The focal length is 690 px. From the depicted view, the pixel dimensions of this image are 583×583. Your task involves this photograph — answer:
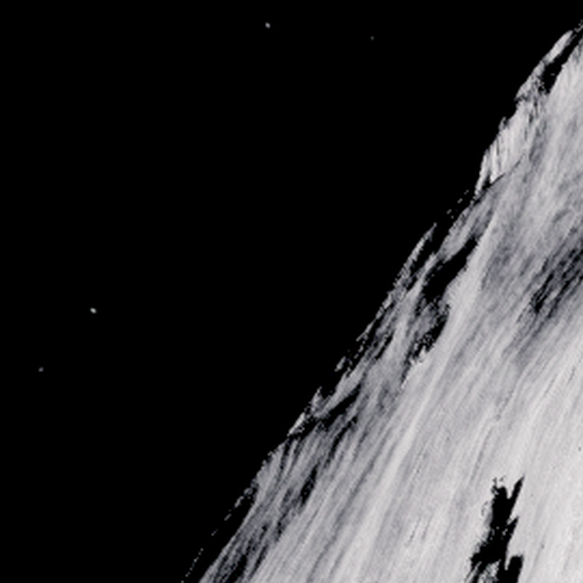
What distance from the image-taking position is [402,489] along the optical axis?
4795 centimetres

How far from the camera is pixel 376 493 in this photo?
78.3m

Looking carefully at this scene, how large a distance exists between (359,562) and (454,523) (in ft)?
94.0

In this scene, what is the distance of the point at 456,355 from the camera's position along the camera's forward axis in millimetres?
75711

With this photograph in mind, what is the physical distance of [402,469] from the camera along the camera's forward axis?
5654 cm

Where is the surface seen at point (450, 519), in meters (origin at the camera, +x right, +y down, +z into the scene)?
(6.86, 9.65, 27.97)

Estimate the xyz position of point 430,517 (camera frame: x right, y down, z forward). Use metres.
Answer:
(7.08, 11.20, 32.92)

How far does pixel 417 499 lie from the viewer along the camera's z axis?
3919cm

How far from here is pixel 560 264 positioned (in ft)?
156

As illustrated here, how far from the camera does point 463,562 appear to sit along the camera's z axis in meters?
21.3

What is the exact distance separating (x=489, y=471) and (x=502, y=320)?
32713 millimetres

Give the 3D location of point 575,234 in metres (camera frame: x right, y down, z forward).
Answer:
(23.35, -4.58, 53.26)

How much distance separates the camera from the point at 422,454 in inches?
1878

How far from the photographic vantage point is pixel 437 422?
50.5m

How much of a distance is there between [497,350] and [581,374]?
28.9 m
